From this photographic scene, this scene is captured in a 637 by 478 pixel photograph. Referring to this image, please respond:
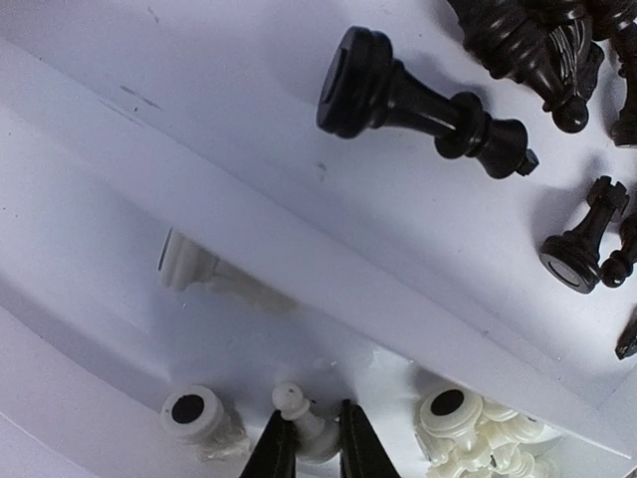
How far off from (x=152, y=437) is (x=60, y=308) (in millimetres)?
49

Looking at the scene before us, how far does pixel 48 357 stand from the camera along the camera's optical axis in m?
0.086

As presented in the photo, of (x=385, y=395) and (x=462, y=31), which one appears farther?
(x=385, y=395)

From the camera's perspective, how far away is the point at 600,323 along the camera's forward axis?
8.3 cm

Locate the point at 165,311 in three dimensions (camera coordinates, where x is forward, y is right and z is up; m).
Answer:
(0.077, -0.035, -0.017)

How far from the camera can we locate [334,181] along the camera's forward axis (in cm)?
6.8

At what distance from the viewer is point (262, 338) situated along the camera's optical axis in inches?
3.07

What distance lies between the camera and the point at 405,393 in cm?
8.7

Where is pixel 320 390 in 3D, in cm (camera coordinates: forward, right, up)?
(8.5, 0.3, -4.0)

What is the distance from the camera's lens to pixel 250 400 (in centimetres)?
8.6

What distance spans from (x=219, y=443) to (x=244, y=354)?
0.097 feet

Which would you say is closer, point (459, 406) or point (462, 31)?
point (462, 31)

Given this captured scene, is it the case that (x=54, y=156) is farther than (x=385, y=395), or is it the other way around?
(x=385, y=395)

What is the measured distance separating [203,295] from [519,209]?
76 mm

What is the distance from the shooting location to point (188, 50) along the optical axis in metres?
0.058

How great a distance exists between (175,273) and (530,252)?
83 mm

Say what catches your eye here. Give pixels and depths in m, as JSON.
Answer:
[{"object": "white pawn", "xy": [304, 418], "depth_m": 0.078}]

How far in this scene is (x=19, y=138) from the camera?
0.063m
